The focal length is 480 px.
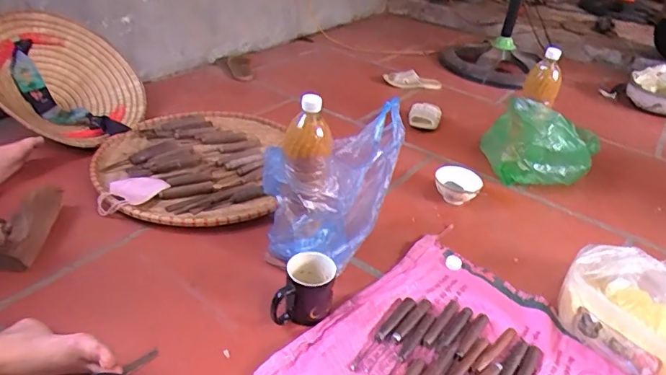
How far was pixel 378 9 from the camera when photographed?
101.44 inches

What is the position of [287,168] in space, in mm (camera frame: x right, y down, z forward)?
(-79, -33, 833)

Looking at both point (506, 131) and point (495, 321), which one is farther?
point (506, 131)

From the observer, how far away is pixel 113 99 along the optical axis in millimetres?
1270

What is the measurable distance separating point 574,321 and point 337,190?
0.468 m

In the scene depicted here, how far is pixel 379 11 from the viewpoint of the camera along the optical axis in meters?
2.584

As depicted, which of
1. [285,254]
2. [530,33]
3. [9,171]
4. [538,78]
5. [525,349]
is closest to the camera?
[525,349]

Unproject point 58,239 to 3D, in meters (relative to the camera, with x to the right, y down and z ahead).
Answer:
(-0.514, 0.096, 0.907)

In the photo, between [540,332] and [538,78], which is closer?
[540,332]

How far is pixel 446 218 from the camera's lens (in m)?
1.104

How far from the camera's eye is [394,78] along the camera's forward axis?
5.898 ft

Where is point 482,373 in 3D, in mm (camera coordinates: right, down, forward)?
(234, 290, 758)

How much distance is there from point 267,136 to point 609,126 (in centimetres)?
116.3

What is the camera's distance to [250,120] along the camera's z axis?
1344mm

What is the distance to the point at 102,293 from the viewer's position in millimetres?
806

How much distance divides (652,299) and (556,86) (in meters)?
0.625

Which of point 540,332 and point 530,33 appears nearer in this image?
point 540,332

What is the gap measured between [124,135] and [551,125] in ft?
3.434

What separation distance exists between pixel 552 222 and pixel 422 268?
0.418 meters

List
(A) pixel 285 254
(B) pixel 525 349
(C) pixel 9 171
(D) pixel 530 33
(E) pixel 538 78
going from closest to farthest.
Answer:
(B) pixel 525 349 → (A) pixel 285 254 → (C) pixel 9 171 → (E) pixel 538 78 → (D) pixel 530 33

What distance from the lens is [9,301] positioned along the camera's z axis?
2.589 ft

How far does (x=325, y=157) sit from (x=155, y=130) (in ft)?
1.839

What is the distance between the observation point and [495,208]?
1.152 m
